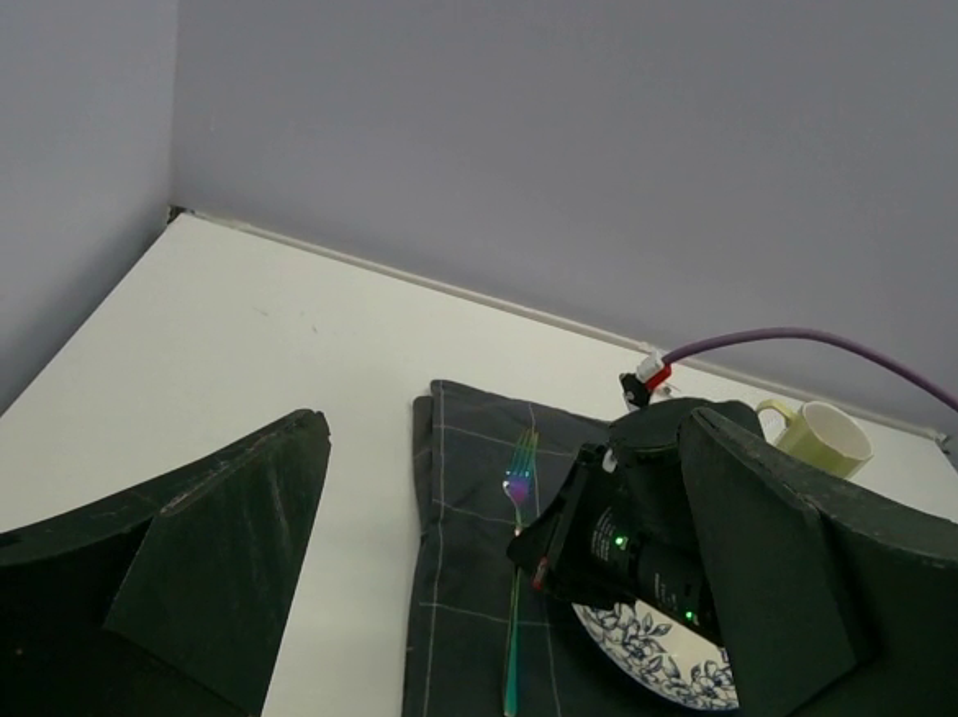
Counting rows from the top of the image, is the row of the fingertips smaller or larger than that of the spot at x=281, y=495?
smaller

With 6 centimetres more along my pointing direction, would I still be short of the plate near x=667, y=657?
no

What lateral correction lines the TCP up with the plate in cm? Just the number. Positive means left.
-11.5

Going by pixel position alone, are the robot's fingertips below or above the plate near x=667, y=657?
above

